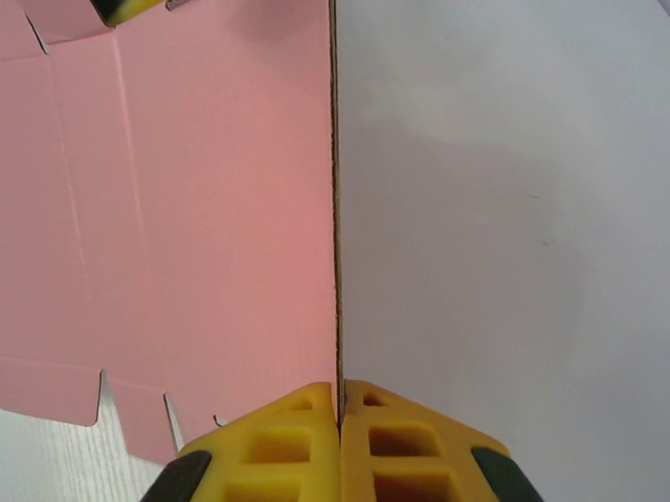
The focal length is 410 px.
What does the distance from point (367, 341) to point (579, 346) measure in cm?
15.7

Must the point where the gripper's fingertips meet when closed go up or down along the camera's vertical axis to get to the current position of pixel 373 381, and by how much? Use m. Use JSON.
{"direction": "down", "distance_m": 0.055}

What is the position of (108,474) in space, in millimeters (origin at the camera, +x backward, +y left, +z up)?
(-255, 144, -141)

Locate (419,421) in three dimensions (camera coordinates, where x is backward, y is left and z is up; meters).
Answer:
(-0.073, -0.015, -0.031)

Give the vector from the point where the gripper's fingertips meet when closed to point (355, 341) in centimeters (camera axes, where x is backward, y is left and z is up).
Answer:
(-19.5, -1.2, -2.9)

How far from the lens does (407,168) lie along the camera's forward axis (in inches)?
13.03

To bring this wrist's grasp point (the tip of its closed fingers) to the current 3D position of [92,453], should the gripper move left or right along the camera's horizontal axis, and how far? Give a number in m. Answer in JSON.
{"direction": "left", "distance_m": 0.157}

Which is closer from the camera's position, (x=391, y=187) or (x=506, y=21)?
(x=391, y=187)

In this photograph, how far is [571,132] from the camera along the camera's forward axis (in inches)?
13.84

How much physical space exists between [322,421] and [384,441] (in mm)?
12

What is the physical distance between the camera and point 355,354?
0.939 ft

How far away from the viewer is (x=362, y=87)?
0.351 metres

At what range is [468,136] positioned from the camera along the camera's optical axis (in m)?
0.344

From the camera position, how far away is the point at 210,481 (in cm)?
5.7

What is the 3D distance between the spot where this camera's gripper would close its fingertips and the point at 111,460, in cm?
24.0

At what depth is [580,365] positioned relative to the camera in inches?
11.58

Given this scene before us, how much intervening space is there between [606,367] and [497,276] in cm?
10.0

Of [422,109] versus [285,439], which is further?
[422,109]

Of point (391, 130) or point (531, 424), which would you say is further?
point (391, 130)

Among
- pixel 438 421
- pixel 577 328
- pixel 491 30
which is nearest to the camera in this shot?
pixel 438 421

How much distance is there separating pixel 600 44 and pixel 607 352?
28.7cm

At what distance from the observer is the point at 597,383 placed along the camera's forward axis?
0.955 ft

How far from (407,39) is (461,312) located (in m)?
0.249

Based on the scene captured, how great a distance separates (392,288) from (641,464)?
0.679 feet

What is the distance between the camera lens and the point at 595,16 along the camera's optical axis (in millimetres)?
392

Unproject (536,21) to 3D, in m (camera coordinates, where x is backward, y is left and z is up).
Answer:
(-0.385, -0.190, 0.218)

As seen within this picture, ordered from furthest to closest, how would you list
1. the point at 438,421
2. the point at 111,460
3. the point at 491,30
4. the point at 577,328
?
the point at 491,30
the point at 577,328
the point at 111,460
the point at 438,421
